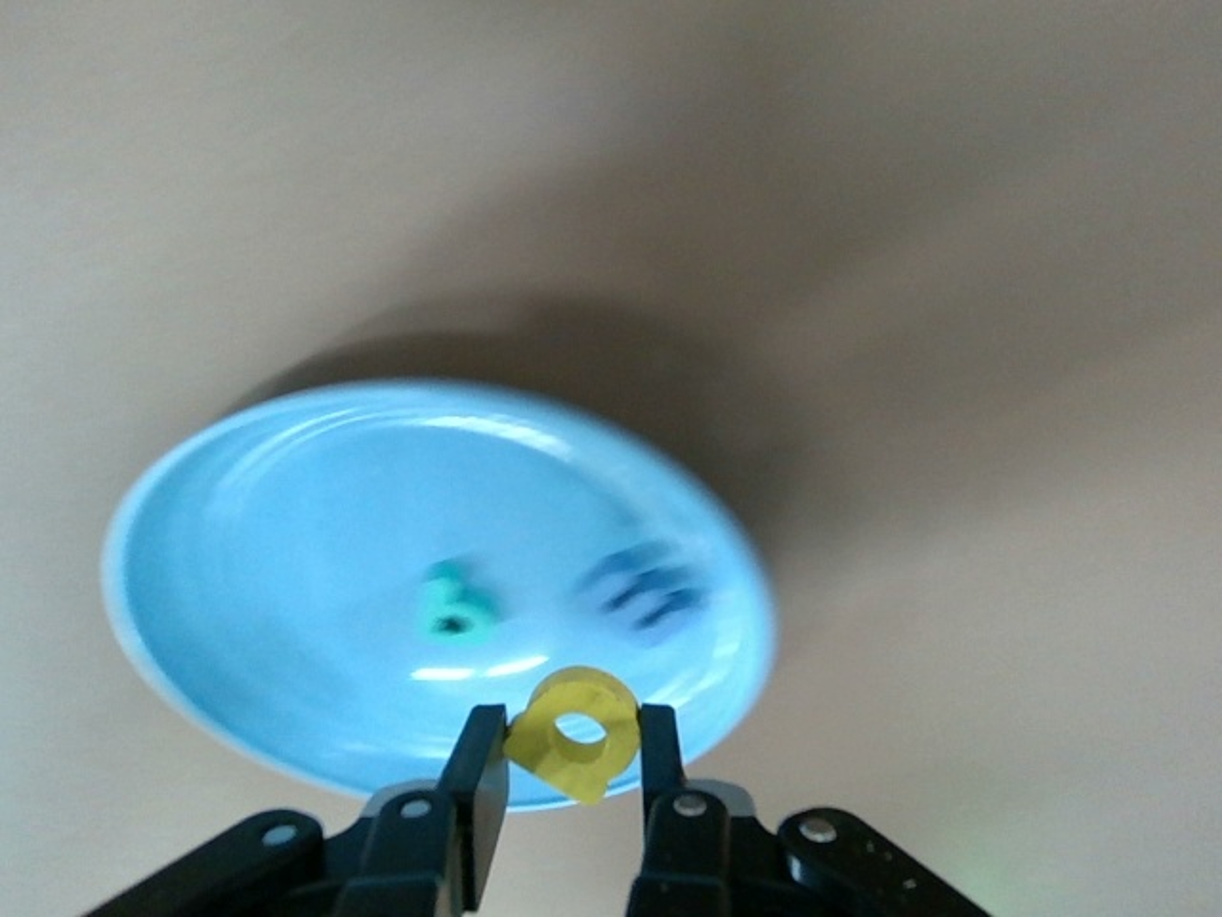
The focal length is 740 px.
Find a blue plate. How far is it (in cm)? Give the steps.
Position in the image: (363, 562)
Edges: (111, 616), (747, 545)
Size in pixels = sqrt((747 - 111)^2 + (616 - 545)^2) = 640 px
Real size ≈ 18.3 cm
Distance = focal length * real size / size in pixels = 740 * 18.3 / 640 = 21.2 cm
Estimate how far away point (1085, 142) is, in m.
0.163
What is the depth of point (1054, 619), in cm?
26.2
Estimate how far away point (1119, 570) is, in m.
0.247
